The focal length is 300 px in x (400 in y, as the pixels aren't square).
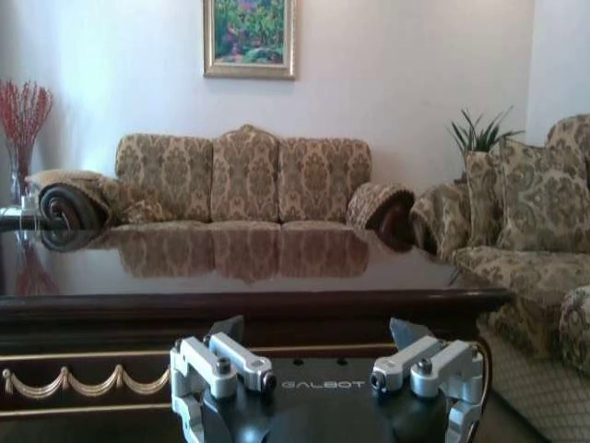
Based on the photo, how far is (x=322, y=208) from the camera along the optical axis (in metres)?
2.39

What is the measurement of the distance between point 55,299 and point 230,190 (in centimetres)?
180.6

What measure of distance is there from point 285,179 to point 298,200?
0.17m

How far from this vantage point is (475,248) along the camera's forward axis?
138.5 cm

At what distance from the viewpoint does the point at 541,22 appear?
2.72m

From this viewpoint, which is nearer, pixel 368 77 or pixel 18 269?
pixel 18 269

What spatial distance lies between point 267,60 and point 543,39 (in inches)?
98.22

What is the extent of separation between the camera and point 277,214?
2.40m

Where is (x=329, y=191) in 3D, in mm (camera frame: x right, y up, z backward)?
(252, 206, -2403)

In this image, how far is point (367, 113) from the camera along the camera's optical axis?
2.74 metres

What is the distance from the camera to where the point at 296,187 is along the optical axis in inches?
94.25

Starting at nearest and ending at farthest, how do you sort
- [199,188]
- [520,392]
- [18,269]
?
[18,269] < [520,392] < [199,188]

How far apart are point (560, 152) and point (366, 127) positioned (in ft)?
4.97

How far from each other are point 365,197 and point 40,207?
79.43 inches

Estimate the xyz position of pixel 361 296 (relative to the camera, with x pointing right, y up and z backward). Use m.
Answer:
(0.140, -0.116, -0.657)

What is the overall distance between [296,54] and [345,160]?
0.88m

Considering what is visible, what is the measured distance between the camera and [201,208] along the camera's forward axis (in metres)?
2.36

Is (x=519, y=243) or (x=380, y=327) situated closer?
(x=380, y=327)

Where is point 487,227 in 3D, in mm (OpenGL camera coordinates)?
(919, -6, -1450)

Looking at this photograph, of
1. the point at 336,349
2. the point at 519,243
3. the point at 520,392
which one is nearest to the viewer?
the point at 336,349

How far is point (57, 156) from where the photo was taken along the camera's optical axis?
2619 millimetres

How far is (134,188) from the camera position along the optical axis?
209.5cm

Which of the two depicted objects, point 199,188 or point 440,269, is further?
point 199,188
